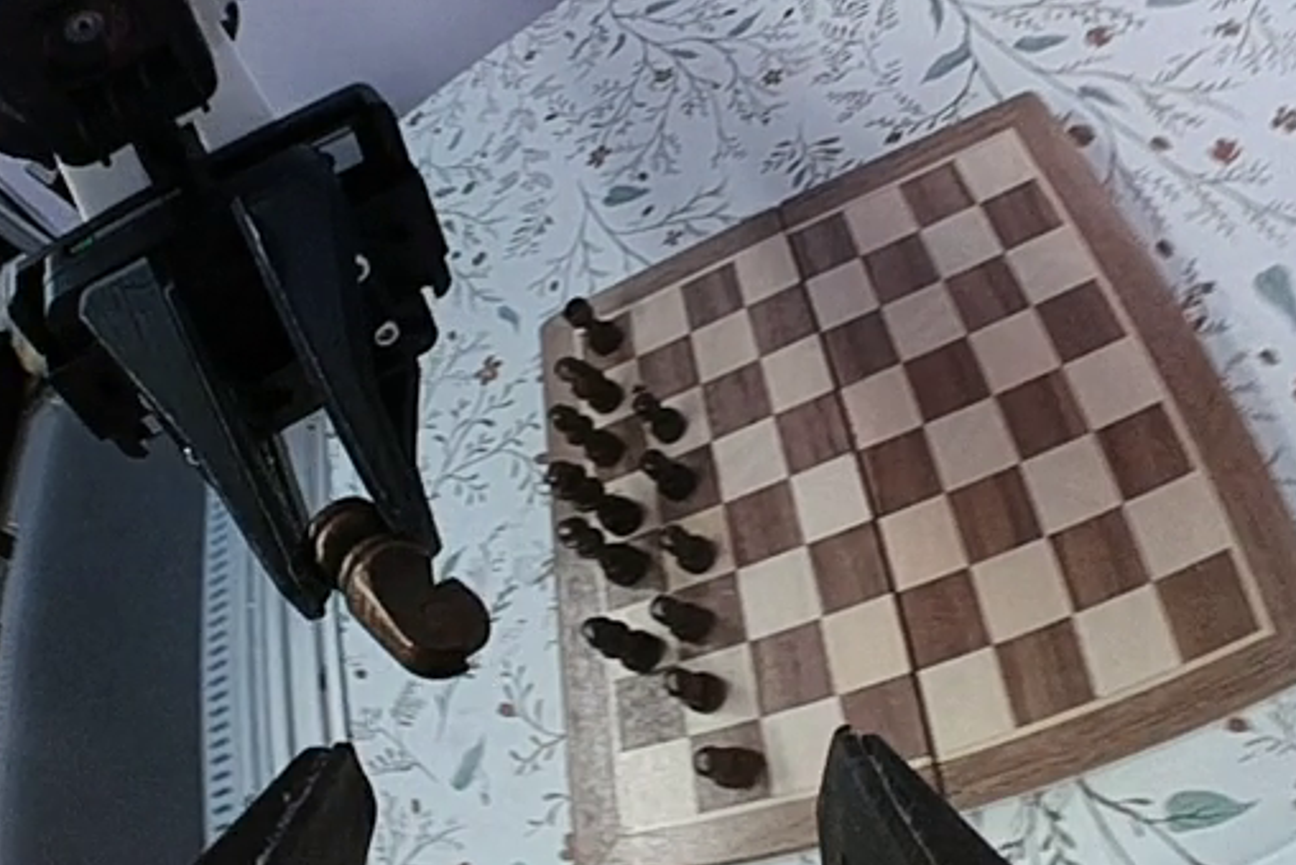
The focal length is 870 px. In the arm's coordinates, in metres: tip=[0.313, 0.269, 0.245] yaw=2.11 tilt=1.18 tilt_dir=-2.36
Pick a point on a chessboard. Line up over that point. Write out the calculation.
Chessboard: pixel (986, 501)
Where the gripper would land: (930, 846)
Offset right in the picture ~ 0.046 m
Offset up in the picture ~ 0.114 m
Picture right, in the arm's axes = (cos(yaw), sin(yaw)) = (cos(2.11), sin(2.11)) = (-0.513, 0.858)
Picture up, in the arm's axes = (-sin(yaw), cos(yaw)) = (-0.858, -0.513)
Move = offset right * picture right + offset up * picture up = 0.046 * (-0.513, 0.858) + 0.114 * (-0.858, -0.513) = (-0.121, -0.019) m
Target = tip + move = (0.313, 0.269) + (-0.121, -0.019) = (0.192, 0.250) m
Distance to move = sqrt((-0.121)**2 + (-0.019)**2) = 0.122 m
Already lined up (within 0.02 m)? 0.122 >= 0.02, so no
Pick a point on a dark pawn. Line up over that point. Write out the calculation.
Dark pawn: pixel (605, 335)
Where the gripper would land: (930, 846)
Offset right in the picture ~ -0.104 m
Offset up in the picture ~ 0.252 m
Picture right, in the arm's axes = (cos(yaw), sin(yaw)) = (cos(2.11), sin(2.11)) = (-0.513, 0.858)
Picture up, in the arm's axes = (-sin(yaw), cos(yaw)) = (-0.858, -0.513)
Move = offset right * picture right + offset up * picture up = -0.104 * (-0.513, 0.858) + 0.252 * (-0.858, -0.513) = (-0.163, -0.219) m
Target = tip + move = (0.313, 0.269) + (-0.163, -0.219) = (0.150, 0.050) m
Distance to move = sqrt((-0.163)**2 + (-0.219)**2) = 0.273 m
Already lined up (within 0.02 m)? 0.273 >= 0.02, so no
